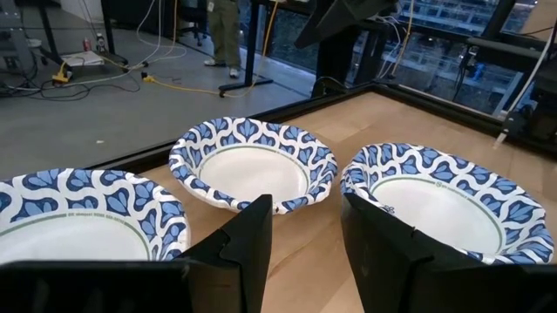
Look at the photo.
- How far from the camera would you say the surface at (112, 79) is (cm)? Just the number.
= 252.4
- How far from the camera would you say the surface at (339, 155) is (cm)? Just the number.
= 42.3
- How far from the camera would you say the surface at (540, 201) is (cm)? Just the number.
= 40.2
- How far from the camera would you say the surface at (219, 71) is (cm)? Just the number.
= 313.9
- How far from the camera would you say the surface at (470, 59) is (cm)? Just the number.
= 101.6
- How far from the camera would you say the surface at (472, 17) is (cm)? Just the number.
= 255.2
